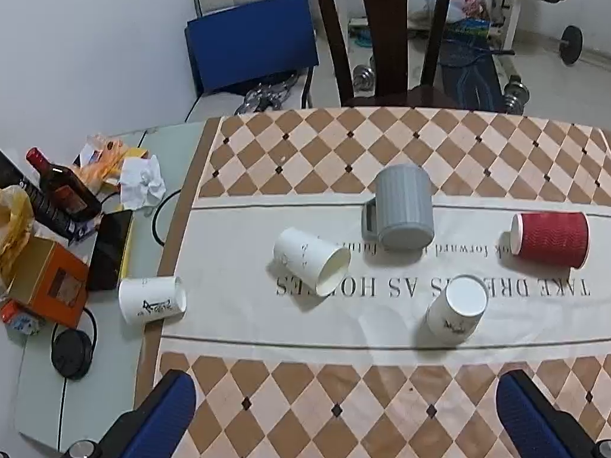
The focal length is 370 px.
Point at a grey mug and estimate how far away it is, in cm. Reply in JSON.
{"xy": [399, 214], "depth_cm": 46.7}
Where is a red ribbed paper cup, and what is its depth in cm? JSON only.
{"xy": [548, 239], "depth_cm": 45.4}
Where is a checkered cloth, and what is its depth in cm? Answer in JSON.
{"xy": [326, 440], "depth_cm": 42.1}
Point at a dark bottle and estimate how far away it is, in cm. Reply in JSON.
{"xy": [64, 187], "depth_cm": 51.1}
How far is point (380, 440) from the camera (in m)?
0.417
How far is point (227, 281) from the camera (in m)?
0.524
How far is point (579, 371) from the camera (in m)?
0.428
